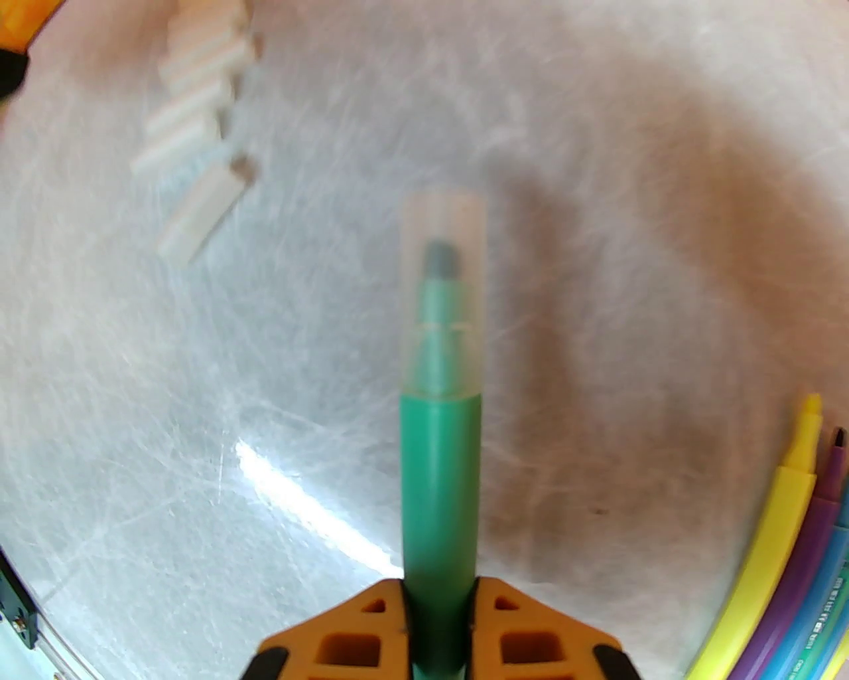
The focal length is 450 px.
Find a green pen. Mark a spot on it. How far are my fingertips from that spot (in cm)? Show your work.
Where the fingertips would meet: at (438, 585), depth ≈ 9.0 cm
Green pen: at (428, 437), depth ≈ 7.3 cm
Ahead = object depth − fingertip depth = 7.3 − 9.0 = -1.7 cm
Right of the fingertips ≈ -0.2 cm
Down from the fingertips ≈ -3.7 cm
Distance = √(ahead² + right² + down²) = √((-1.7)² + (-0.2)² + (-3.7)²) = 4.1 cm
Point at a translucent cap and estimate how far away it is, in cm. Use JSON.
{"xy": [455, 228], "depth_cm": 12.1}
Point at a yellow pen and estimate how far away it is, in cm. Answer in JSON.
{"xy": [761, 570], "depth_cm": 10.4}
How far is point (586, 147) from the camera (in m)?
0.120
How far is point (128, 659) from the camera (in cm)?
14.2
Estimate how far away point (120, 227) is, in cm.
13.8
